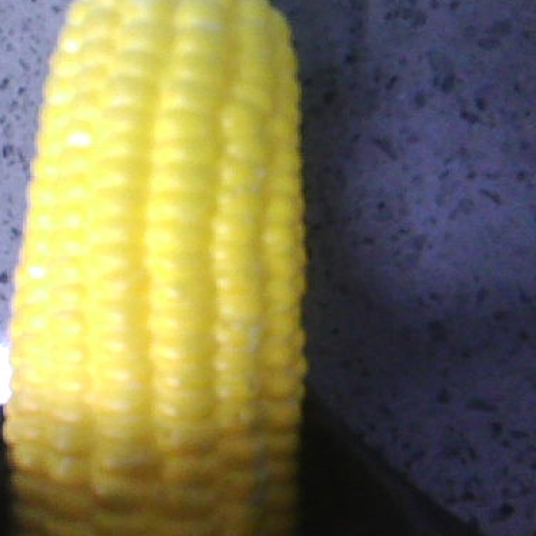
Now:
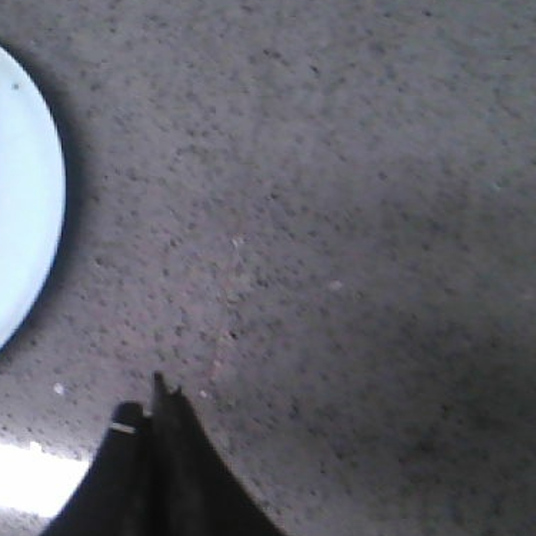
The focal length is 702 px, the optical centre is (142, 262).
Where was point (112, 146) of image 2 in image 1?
out of view
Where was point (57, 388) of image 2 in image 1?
out of view
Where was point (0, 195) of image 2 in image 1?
out of view
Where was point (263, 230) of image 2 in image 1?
hidden
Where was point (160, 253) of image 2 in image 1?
out of view
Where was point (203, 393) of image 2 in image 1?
out of view
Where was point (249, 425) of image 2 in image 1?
out of view
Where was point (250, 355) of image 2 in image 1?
out of view
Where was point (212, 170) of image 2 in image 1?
hidden
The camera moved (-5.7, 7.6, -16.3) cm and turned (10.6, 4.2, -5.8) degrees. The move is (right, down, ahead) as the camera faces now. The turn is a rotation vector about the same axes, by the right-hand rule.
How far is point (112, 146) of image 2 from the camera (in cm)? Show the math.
Same point in image 1: out of view, so can't triangulate
Depth by eye: about 30.9 cm
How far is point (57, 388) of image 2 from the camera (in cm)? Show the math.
Same point in image 1: out of view, so can't triangulate
Depth by eye: about 29.4 cm
